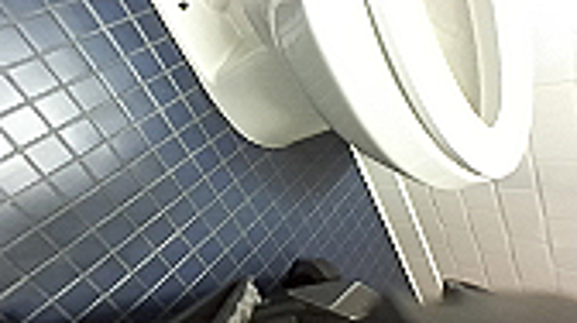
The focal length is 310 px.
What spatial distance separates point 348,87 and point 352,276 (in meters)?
0.765

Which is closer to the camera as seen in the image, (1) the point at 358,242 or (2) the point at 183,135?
(2) the point at 183,135

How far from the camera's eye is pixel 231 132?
693 mm

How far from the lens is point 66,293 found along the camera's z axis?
49.4 cm

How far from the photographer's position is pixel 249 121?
2.109 ft

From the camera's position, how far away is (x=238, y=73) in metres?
0.565

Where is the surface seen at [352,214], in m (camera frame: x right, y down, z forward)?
(0.212, 0.140, 0.963)

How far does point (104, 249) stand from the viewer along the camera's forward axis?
0.530 m

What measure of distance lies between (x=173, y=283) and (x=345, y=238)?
20.68 inches

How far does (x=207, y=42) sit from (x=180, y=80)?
0.094m

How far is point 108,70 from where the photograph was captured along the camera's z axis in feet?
1.753

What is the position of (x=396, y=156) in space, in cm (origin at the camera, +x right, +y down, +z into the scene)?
(13.6, -1.7, 37.2)

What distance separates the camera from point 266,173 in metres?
0.752

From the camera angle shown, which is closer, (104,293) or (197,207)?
(104,293)

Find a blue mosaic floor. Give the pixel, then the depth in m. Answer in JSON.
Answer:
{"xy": [104, 173], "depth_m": 0.531}

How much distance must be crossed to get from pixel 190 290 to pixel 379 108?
0.518 m

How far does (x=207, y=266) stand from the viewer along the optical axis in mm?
652

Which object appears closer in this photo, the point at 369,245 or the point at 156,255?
the point at 156,255
